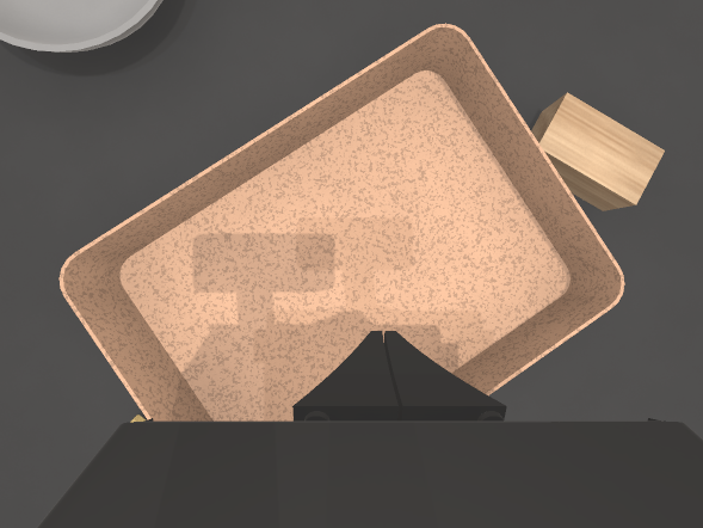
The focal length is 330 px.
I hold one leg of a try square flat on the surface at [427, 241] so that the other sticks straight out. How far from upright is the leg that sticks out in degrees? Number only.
0
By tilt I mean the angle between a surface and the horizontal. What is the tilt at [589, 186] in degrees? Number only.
90
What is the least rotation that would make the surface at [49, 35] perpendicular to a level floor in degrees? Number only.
49
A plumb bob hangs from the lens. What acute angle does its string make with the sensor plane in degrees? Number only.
89
